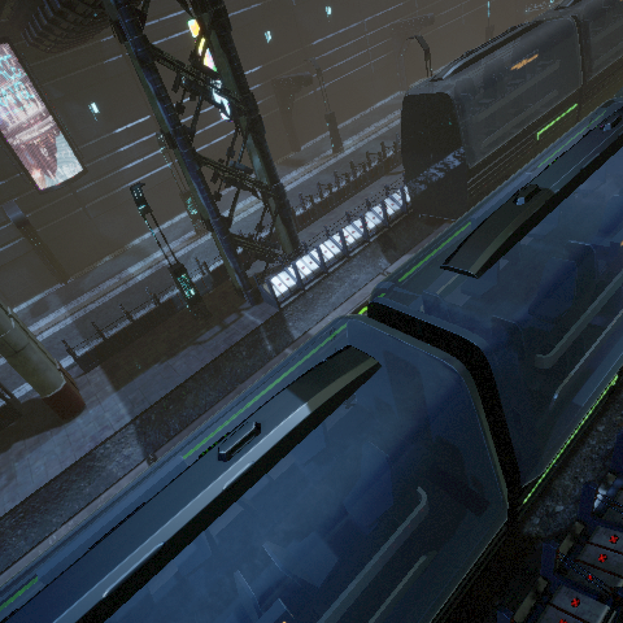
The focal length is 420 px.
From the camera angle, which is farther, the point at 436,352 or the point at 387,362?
the point at 387,362

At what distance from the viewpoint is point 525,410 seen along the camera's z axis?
24.9ft

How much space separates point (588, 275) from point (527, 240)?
9.84m

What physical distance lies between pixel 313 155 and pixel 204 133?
7367 mm

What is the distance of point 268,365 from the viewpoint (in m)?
13.4

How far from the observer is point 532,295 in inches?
308

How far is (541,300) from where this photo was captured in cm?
698

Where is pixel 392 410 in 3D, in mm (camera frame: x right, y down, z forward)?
(1286, 1595, 6881)

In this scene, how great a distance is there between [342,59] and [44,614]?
3454 centimetres

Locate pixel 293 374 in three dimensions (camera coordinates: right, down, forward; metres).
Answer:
(-0.62, 2.02, 13.55)

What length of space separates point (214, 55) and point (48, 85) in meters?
12.8

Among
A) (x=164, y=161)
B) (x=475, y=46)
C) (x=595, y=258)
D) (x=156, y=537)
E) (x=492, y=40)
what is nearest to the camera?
(x=156, y=537)

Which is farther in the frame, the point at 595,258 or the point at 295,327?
the point at 295,327

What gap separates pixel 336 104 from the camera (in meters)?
31.6

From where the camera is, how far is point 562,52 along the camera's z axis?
17337mm

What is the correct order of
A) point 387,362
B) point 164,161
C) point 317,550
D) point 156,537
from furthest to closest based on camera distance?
point 164,161 > point 387,362 > point 317,550 > point 156,537

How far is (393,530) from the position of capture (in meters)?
6.14

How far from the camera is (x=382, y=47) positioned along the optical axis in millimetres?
32292

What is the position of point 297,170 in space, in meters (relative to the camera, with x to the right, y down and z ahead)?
(-0.96, -9.11, 26.48)

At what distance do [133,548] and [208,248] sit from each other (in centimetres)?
1845

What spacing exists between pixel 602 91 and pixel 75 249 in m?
27.7

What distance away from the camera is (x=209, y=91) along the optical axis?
11955 millimetres

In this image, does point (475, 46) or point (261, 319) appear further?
point (475, 46)
